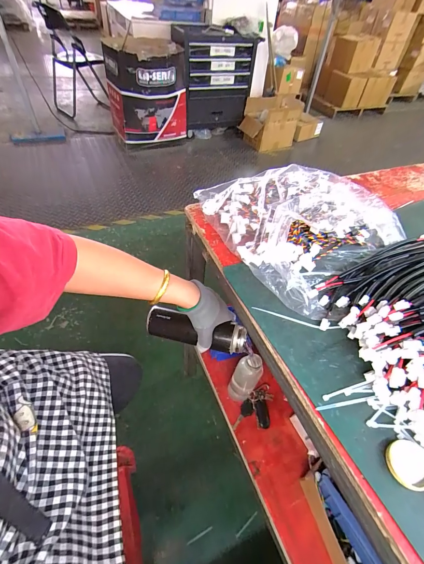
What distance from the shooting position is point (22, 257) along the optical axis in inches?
11.13

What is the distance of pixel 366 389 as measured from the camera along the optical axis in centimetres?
32.5

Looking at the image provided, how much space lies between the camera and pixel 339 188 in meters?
0.498

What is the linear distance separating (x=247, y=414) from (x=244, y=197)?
1.670 feet

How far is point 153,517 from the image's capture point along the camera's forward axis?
0.817 m

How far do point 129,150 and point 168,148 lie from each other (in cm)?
32.2

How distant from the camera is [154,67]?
1842 millimetres

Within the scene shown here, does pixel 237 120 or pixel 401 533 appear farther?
pixel 237 120

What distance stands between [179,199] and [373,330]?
1.750m

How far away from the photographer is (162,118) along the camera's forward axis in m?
2.158

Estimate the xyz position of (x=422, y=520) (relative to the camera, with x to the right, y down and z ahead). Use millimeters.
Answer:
(190, 216, 250)

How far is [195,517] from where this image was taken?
825mm

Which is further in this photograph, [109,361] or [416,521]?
[109,361]

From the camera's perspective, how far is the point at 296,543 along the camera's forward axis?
53.7 cm

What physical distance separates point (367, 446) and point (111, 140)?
2759 mm

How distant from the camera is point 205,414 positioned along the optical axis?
39.09 inches

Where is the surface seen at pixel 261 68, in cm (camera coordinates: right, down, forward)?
(40.6, -177.4, 229.5)

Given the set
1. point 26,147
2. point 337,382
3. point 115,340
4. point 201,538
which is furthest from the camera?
point 26,147

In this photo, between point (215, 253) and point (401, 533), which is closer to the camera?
point (401, 533)

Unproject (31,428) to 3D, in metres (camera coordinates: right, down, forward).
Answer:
(-0.266, 0.217, 0.409)

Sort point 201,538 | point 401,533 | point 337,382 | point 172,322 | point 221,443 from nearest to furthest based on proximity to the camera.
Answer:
point 401,533 < point 337,382 < point 172,322 < point 201,538 < point 221,443

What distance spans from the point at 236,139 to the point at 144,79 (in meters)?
0.890

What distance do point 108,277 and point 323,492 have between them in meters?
0.558
